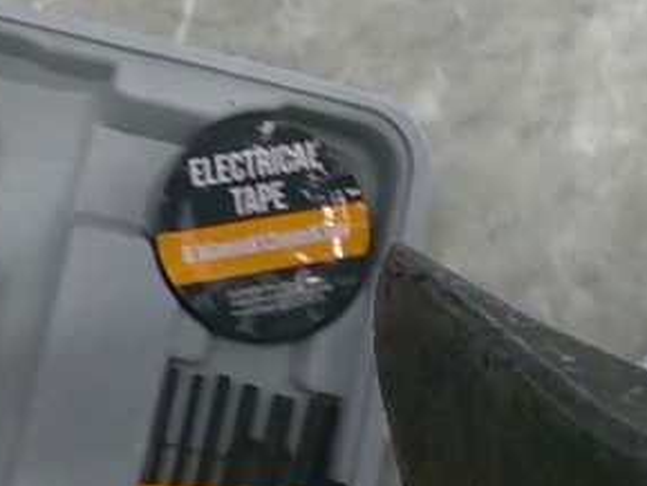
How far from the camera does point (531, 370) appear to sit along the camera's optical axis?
10.2 cm

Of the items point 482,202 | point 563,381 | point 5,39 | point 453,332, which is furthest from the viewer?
point 482,202

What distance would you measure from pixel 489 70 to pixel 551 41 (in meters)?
0.016

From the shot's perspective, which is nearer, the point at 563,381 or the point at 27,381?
the point at 563,381

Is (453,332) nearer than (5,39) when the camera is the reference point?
Yes

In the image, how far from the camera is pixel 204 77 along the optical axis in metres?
0.188

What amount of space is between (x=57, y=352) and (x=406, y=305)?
0.252 feet

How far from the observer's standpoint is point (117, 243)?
0.186 m

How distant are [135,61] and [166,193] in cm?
2.7

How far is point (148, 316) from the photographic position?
18.6 centimetres

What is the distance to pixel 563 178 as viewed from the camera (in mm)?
226

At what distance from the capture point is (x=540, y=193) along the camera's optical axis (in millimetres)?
225

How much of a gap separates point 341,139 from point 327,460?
62 mm

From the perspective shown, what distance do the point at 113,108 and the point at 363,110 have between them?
0.050m

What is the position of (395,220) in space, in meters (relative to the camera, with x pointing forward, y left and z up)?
(0.195, -0.013, 0.005)

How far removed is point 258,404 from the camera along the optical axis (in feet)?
0.634

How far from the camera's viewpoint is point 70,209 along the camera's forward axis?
191 millimetres

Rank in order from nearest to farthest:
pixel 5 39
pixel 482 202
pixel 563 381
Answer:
1. pixel 563 381
2. pixel 5 39
3. pixel 482 202

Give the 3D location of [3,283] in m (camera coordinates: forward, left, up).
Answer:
(0.188, 0.064, -0.008)

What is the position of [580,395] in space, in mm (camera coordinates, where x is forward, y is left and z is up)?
(96, -23, -13)

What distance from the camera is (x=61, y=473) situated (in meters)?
0.181

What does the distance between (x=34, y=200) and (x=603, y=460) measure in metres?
0.135
